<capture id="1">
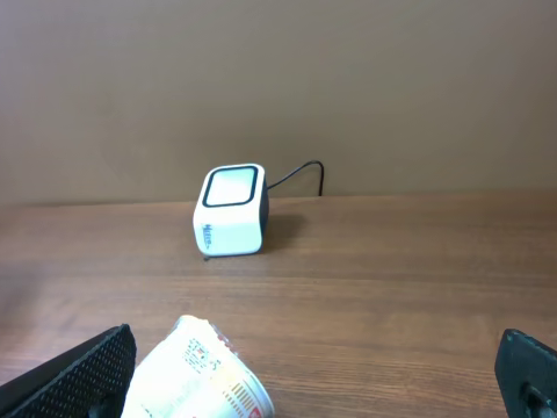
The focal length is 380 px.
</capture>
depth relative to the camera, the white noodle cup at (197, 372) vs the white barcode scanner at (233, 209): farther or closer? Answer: Closer
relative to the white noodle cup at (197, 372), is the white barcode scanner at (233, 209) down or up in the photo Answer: Up
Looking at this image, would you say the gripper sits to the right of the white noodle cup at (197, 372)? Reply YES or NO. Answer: YES
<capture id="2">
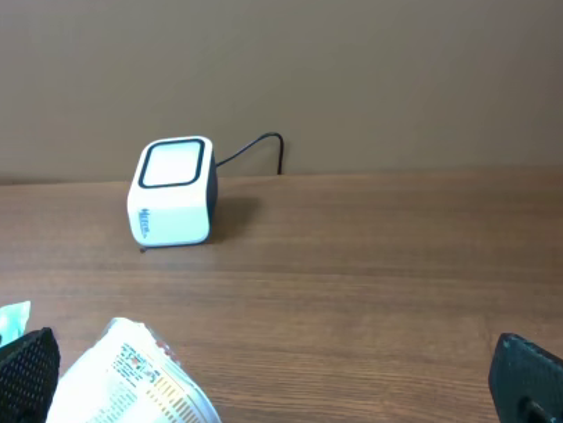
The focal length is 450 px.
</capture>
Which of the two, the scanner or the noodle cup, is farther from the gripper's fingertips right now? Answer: The scanner
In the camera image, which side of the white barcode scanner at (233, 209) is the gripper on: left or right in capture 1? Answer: Right
